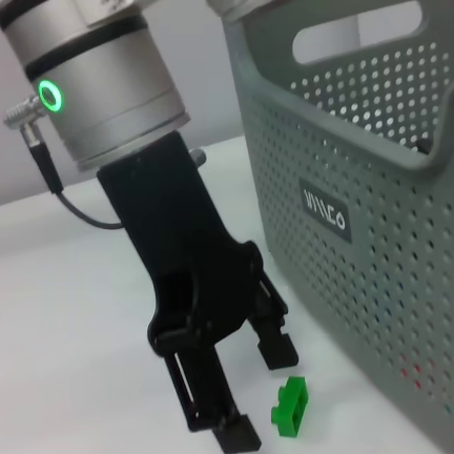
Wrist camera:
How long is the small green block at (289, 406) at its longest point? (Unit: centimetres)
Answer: 3.3 cm end to end.
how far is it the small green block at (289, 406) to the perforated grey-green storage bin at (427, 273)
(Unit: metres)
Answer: It comes to 0.118 m.
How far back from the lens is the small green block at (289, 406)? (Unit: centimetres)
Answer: The small green block at (289, 406) sits about 33.8 cm away.
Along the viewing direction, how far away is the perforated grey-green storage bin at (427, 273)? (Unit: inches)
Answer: That's 10.2 in.
